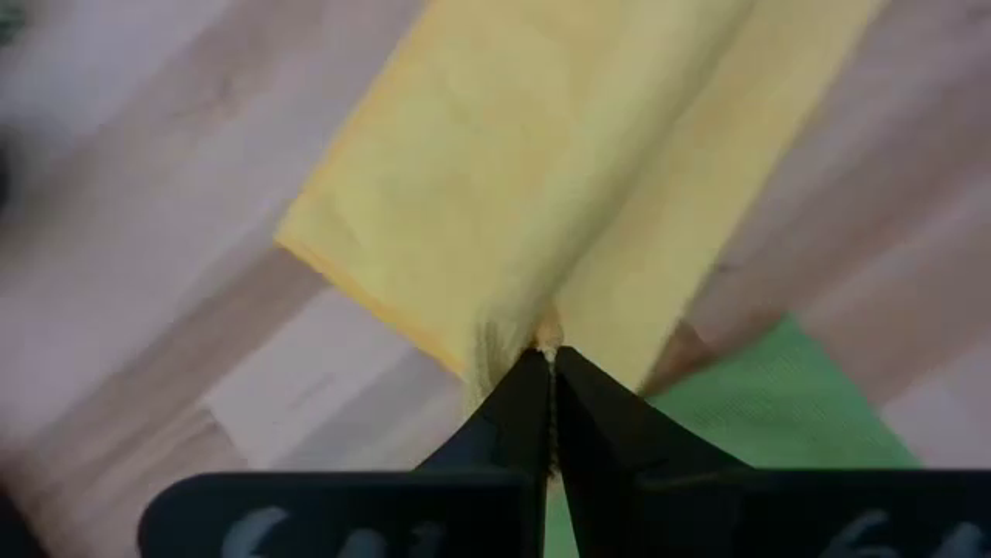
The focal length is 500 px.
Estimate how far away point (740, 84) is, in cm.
18.8
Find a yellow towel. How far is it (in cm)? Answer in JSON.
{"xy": [542, 172], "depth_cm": 19.1}
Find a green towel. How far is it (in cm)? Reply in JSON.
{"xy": [771, 403], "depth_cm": 18.9}
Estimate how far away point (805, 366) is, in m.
0.188
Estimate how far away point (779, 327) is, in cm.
19.1
